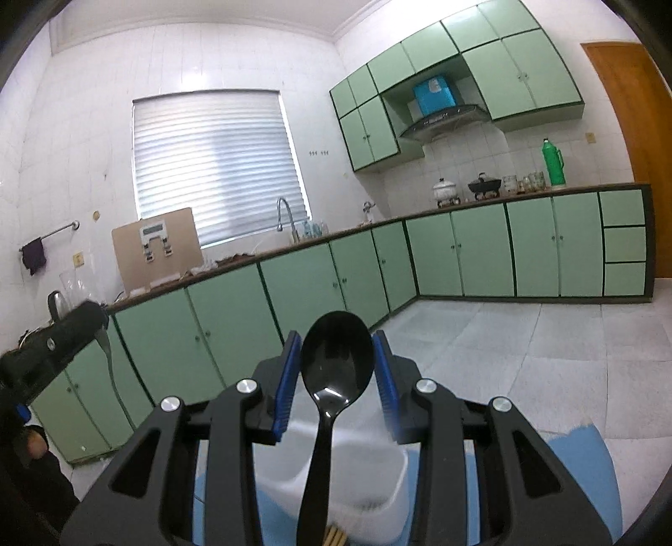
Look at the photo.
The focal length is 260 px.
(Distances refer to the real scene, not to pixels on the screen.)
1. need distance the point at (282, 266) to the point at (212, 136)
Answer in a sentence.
My estimate is 1.3m.
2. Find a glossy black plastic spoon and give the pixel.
(336, 361)
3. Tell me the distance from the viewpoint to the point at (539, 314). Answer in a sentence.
It's about 1.3m away.
